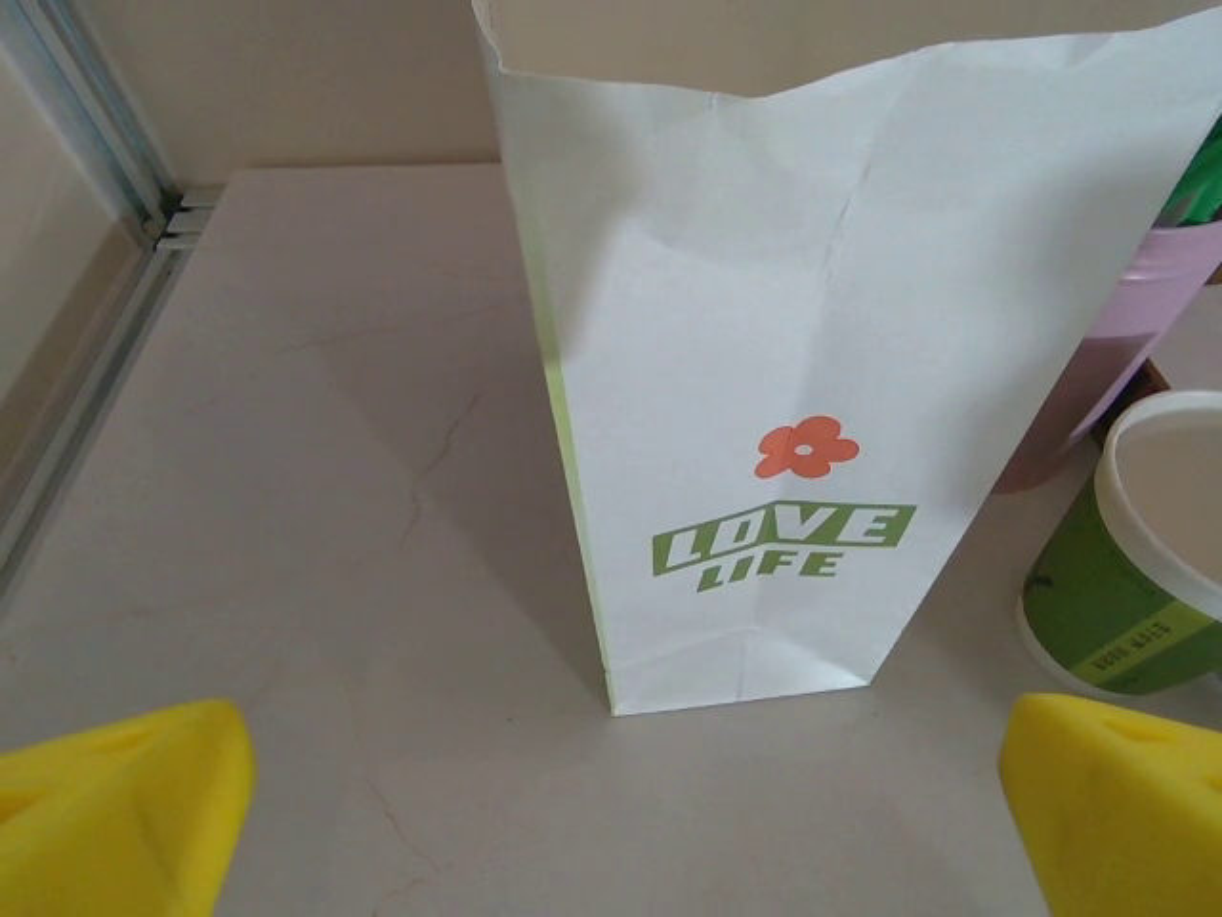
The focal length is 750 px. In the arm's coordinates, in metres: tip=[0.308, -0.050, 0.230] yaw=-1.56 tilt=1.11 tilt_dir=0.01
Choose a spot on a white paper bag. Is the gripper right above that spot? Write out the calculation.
White paper bag: pixel (816, 295)
Spot straight below the gripper: below the picture
Error right in the picture ≈ 0.038 m
Error up in the picture ≈ 0.082 m
Picture right, in the arm's axes = (cos(yaw), sin(yaw)) = (cos(-1.56), sin(-1.56)) = (0.011, -1.000)
Picture up, in the arm's axes = (-sin(yaw), cos(yaw)) = (1.000, 0.011)
Move = error right × picture right + error up × picture up = 0.038 × (0.011, -1.000) + 0.082 × (1.000, 0.011) = (0.082, -0.037) m
New position = tip + move = (0.308, -0.050) + (0.082, -0.037) = (0.390, -0.087) m
Length of the move = √(0.082² + (-0.037)²) = 0.090 m
Lined up (within 0.02 m)? 0.090 ≥ 0.02, so no
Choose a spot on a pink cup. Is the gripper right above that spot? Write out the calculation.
Pink cup: pixel (1173, 262)
Spot straight below the gripper: below the picture
Error right in the picture ≈ 0.191 m
Error up in the picture ≈ 0.180 m
Picture right, in the arm's axes = (cos(yaw), sin(yaw)) = (cos(-1.56), sin(-1.56)) = (0.011, -1.000)
Picture up, in the arm's axes = (-sin(yaw), cos(yaw)) = (1.000, 0.011)
Move = error right × picture right + error up × picture up = 0.191 × (0.011, -1.000) + 0.180 × (1.000, 0.011) = (0.182, -0.189) m
New position = tip + move = (0.308, -0.050) + (0.182, -0.189) = (0.490, -0.239) m
Length of the move = √(0.182² + (-0.189)²) = 0.262 m
Lined up (within 0.02 m)? 0.262 ≥ 0.02, so no
